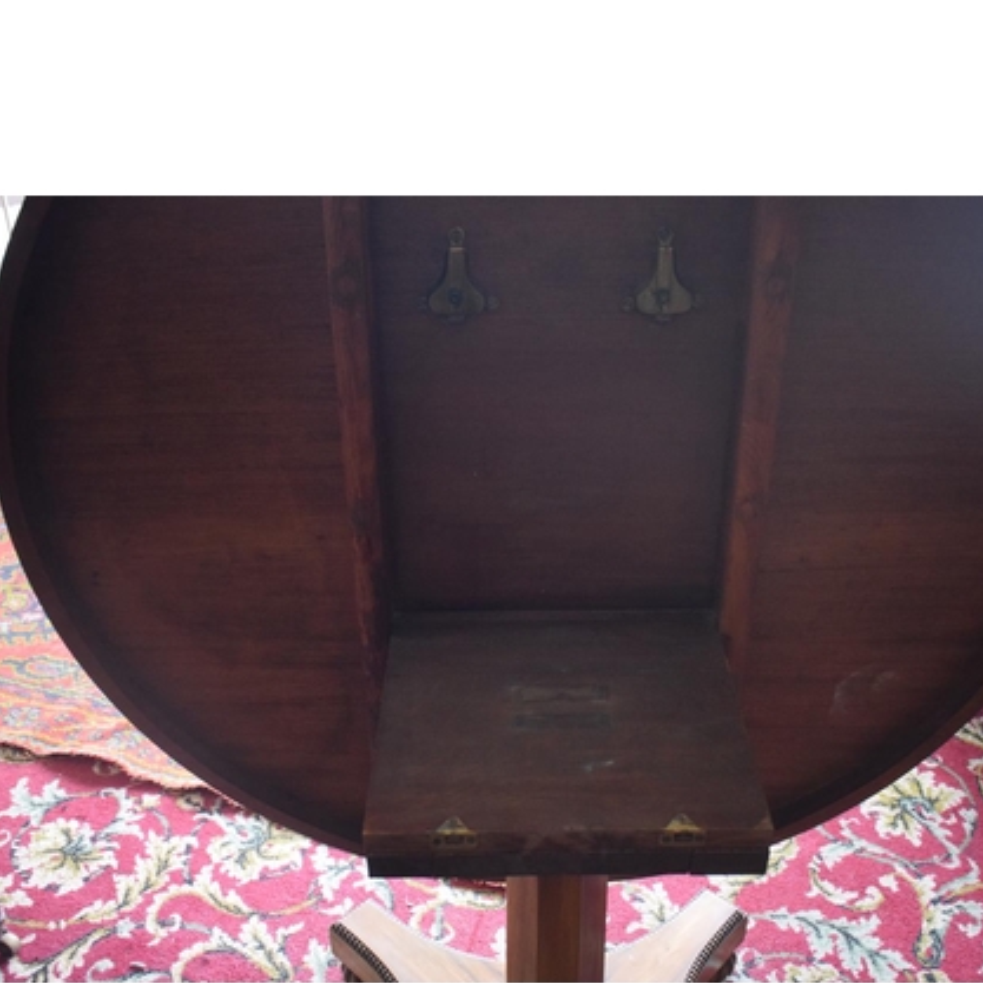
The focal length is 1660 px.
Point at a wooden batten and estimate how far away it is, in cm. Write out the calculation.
Location: (357, 418)
Endpoints: (342, 196), (375, 715)
Span in the image = √((375 - 342)² + (715 - 196)²) = 520 px
Actual span ≈ 50.4 cm
Distance from the camera = focal length · actual span / span in the image = 1660 · 50.4 / 520 = 160.9 cm
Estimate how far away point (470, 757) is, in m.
1.629
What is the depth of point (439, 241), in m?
1.619
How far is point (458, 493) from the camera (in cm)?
175.4
